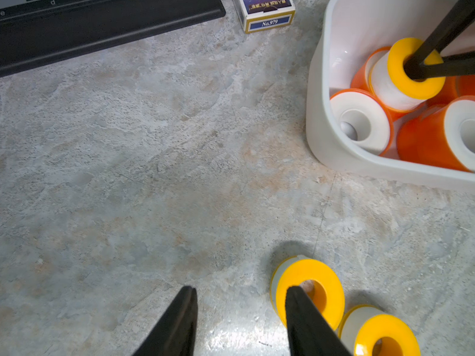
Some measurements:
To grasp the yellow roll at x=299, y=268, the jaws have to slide right.
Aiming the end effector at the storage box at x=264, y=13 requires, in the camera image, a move up.
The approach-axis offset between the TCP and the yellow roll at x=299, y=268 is 0.06 meters.
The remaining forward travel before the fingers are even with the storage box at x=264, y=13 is 0.21 meters.
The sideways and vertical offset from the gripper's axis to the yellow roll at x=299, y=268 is 0.05 meters to the right and 0.06 meters down.
